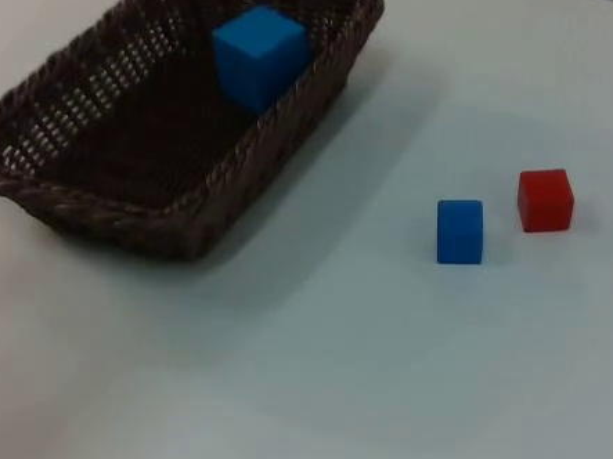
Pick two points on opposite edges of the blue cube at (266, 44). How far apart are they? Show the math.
Actual span ≈ 7.1 cm
Opposite edges: (223, 88), (291, 20)
Span in the image = sqrt((291 - 223)^2 + (88 - 20)^2) = 96 px
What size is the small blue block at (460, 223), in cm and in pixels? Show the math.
Actual span ≈ 3.9 cm
Opposite edges: (460, 201), (460, 263)
Span in the image = 263 - 201 = 62 px
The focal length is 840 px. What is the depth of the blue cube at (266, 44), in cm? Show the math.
Distance from the camera = focal length * actual span / span in the image = 840 * 7.1 / 96 = 62.1 cm
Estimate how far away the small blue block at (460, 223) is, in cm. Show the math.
Distance from the camera = focal length * actual span / span in the image = 840 * 3.9 / 62 = 52.8 cm
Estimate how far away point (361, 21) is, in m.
0.60
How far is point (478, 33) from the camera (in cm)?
71.3
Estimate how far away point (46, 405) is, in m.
0.48
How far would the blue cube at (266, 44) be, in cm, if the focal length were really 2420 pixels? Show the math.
Distance from the camera = focal length * actual span / span in the image = 2420 * 7.1 / 96 = 179.0 cm
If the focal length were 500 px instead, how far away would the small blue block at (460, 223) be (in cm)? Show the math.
Distance from the camera = focal length * actual span / span in the image = 500 * 3.9 / 62 = 31.5 cm
